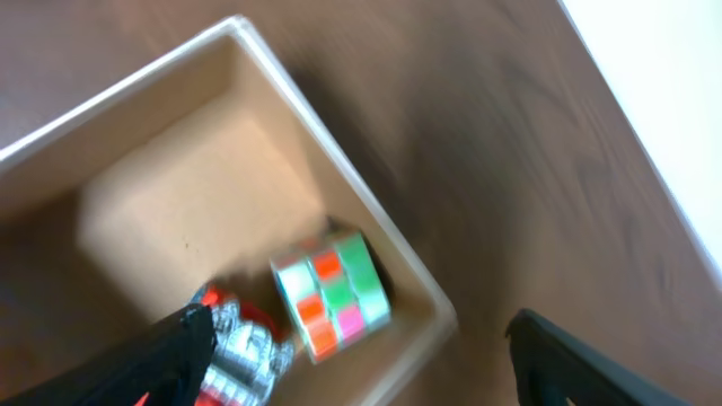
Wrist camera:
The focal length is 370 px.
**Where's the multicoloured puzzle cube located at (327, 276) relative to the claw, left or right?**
Left

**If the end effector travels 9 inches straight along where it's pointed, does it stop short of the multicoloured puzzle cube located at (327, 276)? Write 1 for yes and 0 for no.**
0

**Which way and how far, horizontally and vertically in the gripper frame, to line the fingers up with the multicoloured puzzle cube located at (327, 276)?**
0.7 inches to the left and 2.4 inches down

